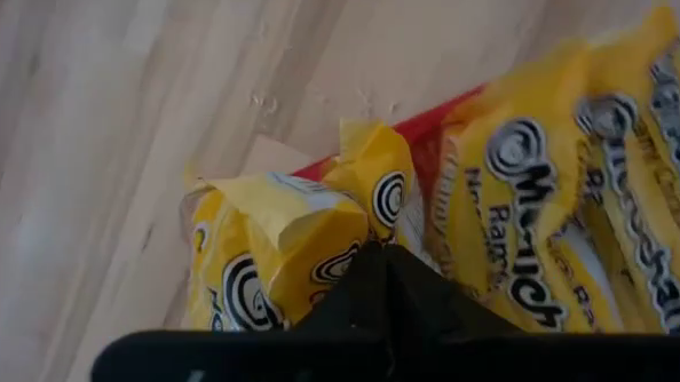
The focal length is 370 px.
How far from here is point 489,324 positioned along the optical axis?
60 mm

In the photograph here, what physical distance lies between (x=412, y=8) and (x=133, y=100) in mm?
194

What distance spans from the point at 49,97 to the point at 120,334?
6.97 inches

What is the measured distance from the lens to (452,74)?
0.218m

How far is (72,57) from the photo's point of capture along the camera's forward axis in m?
0.266

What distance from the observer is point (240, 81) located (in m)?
0.243

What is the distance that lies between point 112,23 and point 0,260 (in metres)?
0.196

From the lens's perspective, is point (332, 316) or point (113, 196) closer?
point (332, 316)

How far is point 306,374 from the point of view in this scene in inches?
1.36

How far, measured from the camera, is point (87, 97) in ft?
0.868

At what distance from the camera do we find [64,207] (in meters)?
0.272

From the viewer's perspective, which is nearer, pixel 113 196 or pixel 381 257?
pixel 381 257

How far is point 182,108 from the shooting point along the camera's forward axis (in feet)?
0.825

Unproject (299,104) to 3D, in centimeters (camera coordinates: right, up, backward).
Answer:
(-2.5, 5.4, -23.6)

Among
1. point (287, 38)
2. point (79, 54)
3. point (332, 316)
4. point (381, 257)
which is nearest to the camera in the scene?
point (332, 316)

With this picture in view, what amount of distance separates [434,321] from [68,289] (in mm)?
307

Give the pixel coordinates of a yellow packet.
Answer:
(372,177)

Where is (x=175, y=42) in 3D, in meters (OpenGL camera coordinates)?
(-0.109, 0.099, -0.251)
